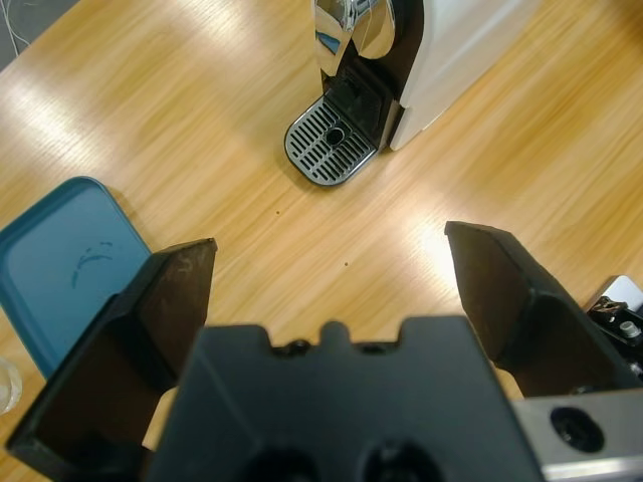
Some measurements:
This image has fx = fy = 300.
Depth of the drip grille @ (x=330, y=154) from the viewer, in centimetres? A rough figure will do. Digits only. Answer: 31
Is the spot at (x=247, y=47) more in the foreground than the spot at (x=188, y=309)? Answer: no
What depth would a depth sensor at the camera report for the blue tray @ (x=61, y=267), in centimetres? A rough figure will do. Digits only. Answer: 33
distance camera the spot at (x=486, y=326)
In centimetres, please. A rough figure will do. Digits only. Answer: 9
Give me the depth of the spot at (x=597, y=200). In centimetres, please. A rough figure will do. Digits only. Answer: 34
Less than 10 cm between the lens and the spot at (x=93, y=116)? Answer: no
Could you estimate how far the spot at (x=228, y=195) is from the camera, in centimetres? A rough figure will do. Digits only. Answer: 34
